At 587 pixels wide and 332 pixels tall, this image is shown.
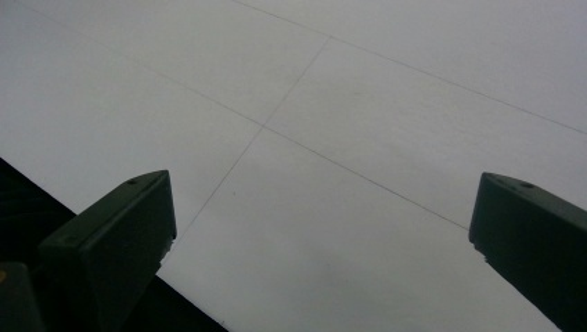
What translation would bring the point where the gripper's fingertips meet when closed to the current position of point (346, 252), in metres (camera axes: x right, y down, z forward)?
(0.021, 0.041, 0.053)

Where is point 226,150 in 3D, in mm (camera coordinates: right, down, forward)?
(-44, -10, 197)

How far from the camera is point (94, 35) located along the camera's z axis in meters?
0.250

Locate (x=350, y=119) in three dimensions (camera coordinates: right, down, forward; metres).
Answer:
(0.038, -0.030, 0.199)

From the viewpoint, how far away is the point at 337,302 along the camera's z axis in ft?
0.510

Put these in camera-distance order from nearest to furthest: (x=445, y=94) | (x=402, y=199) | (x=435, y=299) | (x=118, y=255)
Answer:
(x=118, y=255) < (x=435, y=299) < (x=402, y=199) < (x=445, y=94)

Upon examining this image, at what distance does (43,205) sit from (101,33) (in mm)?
149

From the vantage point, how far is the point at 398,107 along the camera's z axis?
7.91 inches

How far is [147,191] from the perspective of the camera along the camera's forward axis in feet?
0.260

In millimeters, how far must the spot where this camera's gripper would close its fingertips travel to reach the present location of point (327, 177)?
73

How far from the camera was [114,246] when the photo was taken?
6.4 cm

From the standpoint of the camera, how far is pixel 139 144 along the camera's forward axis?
20.4 cm

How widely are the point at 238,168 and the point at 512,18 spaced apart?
0.233 m

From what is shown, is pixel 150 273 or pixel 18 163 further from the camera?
pixel 18 163

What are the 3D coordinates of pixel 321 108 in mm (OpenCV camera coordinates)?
(20, -39, 205)

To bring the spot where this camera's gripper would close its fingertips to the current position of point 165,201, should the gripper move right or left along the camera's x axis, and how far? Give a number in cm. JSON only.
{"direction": "left", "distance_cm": 4.7}

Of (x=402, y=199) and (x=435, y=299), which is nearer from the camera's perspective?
(x=435, y=299)

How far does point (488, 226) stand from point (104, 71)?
267 millimetres

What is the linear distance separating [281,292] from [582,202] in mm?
173

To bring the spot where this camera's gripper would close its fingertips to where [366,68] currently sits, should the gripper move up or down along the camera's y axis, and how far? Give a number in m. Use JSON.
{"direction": "up", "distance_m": 0.076}

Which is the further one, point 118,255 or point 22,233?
point 22,233

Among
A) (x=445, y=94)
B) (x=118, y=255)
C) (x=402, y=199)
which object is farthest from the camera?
(x=445, y=94)

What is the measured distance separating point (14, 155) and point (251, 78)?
172 millimetres

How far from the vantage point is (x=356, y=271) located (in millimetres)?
161

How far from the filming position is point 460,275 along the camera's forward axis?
156 millimetres

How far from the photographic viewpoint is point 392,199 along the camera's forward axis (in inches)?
6.91

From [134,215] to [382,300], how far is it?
0.131 metres
